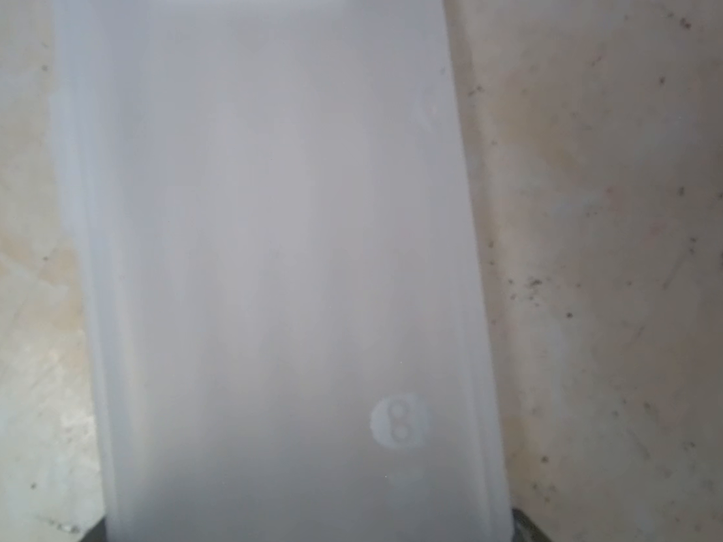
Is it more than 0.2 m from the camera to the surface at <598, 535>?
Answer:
No
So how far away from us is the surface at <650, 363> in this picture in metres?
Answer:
About 0.105 m
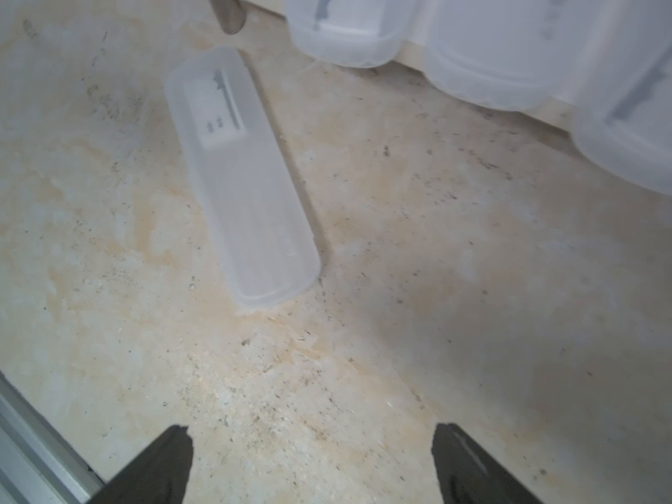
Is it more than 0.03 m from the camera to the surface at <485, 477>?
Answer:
Yes
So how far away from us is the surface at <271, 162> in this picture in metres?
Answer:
About 0.263 m
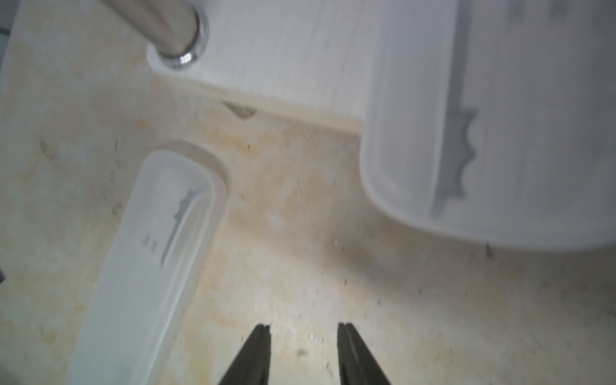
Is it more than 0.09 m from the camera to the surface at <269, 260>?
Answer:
Yes
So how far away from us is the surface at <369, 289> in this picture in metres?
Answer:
About 0.176 m
